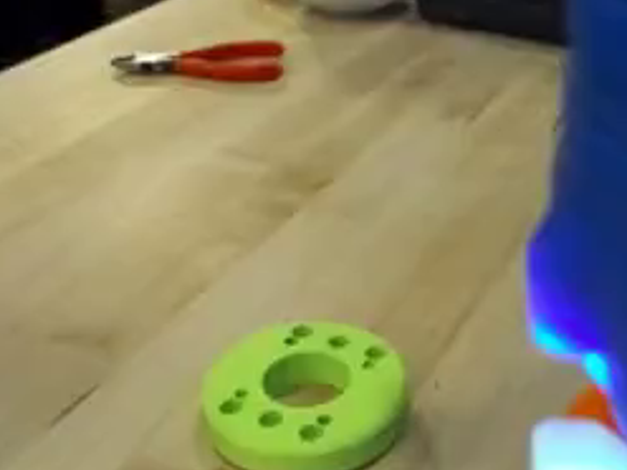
Range to pixel column 165, row 160? 64.5 cm.
What's the distance to pixel column 216, row 269 from the camera position? 52.5 cm.
Say which is nearer to the lens: pixel column 362, row 1 or pixel column 59, row 448. Pixel column 59, row 448.
Kindly provide the distance between pixel column 59, row 448 and pixel column 362, row 1. 56.5 cm.
What's the straight distance from pixel column 216, row 269 over to pixel column 115, row 145? 18.1 cm.
I'd like to know the distance between pixel column 281, row 269 and pixel column 165, row 160. 16.2 cm.
